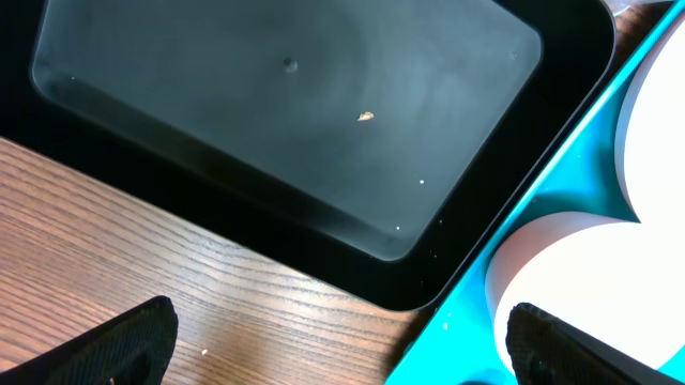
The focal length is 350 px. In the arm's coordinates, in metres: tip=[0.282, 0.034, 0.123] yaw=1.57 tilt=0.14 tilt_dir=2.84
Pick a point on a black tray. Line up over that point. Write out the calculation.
Black tray: at (369, 201)
Where the gripper would land: (333, 183)
Offset right in the picture ~ 0.023 m
Offset up in the picture ~ -0.013 m
Picture right, in the arm's axes = (cos(yaw), sin(yaw)) = (cos(1.57), sin(1.57)) = (0.001, 1.000)
Picture up, in the arm's axes = (-sin(yaw), cos(yaw)) = (-1.000, 0.001)
Move = offset right * picture right + offset up * picture up = 0.023 * (0.001, 1.000) + (-0.013) * (-1.000, 0.001) = (0.013, 0.023) m
Target = tip + move = (0.282, 0.034) + (0.013, 0.023) = (0.295, 0.057) m
Length of the move = sqrt(0.013**2 + 0.023**2) = 0.026 m
Lined up before moving (within 0.02 m)? 0.026 >= 0.02, so no
